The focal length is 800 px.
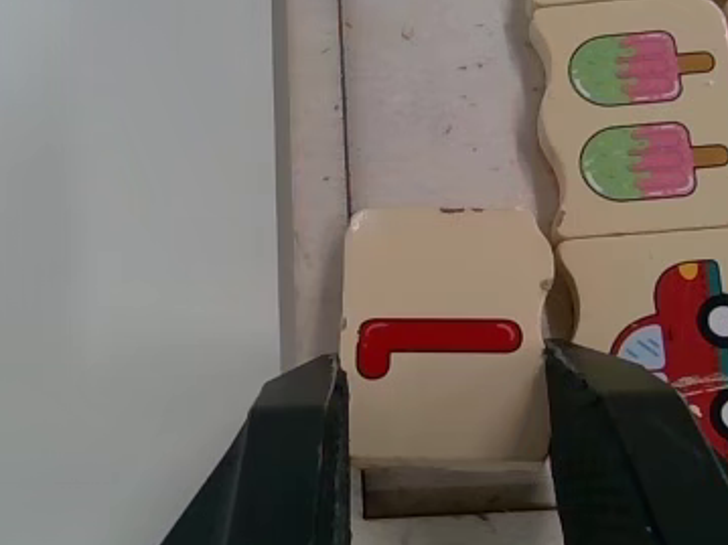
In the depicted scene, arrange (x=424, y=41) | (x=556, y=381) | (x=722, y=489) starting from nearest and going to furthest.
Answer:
(x=722, y=489) → (x=556, y=381) → (x=424, y=41)

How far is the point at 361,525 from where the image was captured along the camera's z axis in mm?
105

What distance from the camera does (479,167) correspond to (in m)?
0.12

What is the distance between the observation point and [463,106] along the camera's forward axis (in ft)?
0.39

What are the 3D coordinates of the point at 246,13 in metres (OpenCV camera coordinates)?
(-0.019, -0.041, 0.127)

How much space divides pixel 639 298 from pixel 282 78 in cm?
6.2

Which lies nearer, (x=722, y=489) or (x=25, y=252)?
(x=722, y=489)

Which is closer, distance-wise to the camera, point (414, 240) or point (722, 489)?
point (722, 489)

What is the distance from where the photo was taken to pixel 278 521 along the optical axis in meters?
0.07

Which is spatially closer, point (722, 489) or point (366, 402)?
point (722, 489)

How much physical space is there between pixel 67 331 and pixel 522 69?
7.7 centimetres

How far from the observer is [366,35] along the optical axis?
0.403ft

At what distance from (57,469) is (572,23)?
0.10 m

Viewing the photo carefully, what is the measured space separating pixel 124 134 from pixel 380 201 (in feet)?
0.14

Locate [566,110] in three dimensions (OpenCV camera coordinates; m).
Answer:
(0.029, -0.023, 0.113)

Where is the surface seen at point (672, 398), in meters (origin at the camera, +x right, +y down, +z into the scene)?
(0.031, 0.012, 0.078)

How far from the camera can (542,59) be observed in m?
0.12

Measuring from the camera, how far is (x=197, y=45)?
0.416 ft

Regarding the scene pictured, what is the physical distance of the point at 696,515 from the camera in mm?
64

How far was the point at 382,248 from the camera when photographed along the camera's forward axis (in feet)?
0.34

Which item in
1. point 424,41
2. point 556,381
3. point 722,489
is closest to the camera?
point 722,489

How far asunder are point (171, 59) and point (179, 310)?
0.04m

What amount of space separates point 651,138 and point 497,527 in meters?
0.06
